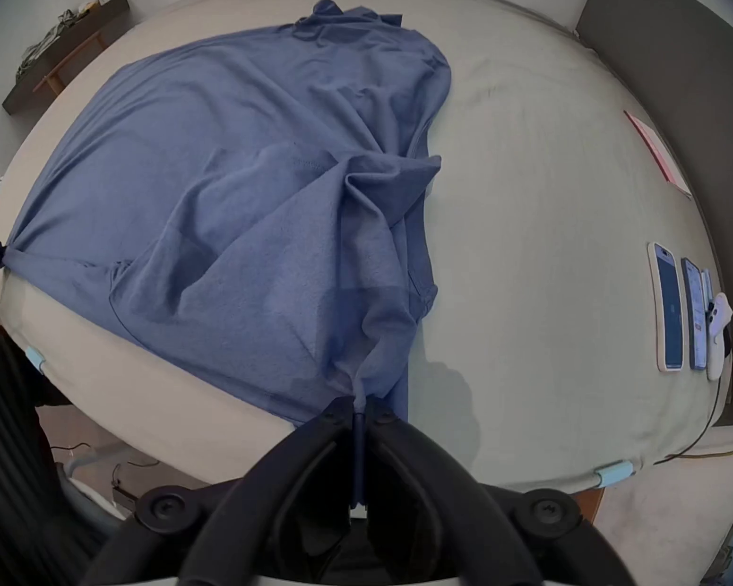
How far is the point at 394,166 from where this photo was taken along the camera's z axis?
6.22 inches

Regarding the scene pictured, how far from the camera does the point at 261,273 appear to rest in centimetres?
14.6

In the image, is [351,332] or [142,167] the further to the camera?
[142,167]

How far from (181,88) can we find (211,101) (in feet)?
0.268

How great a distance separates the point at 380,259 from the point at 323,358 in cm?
6.2

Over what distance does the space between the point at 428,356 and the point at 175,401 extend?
0.603 ft

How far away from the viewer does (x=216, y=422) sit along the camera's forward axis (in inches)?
6.00

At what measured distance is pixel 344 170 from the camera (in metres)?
0.153

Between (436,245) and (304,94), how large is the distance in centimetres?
20.2

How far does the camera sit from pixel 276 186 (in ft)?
0.585

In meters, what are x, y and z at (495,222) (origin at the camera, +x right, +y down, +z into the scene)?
(0.103, -0.056, 0.194)

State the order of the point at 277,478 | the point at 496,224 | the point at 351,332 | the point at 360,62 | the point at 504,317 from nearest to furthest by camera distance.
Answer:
the point at 277,478 < the point at 351,332 < the point at 504,317 < the point at 496,224 < the point at 360,62

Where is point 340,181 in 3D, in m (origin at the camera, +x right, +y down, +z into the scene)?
(-0.016, -0.067, 0.151)

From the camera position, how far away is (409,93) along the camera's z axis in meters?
0.217

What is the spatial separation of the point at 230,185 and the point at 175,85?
24.9 centimetres

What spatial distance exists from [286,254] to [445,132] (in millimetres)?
193

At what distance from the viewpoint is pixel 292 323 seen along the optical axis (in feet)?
0.464

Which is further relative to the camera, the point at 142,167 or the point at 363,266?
the point at 142,167

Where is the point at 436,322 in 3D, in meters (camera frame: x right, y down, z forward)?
(0.046, 0.020, 0.172)

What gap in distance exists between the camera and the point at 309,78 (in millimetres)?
224

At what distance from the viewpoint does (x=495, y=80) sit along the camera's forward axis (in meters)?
0.263

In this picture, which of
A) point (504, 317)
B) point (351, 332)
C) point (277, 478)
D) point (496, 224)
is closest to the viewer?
point (277, 478)

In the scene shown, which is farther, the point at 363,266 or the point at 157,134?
the point at 157,134
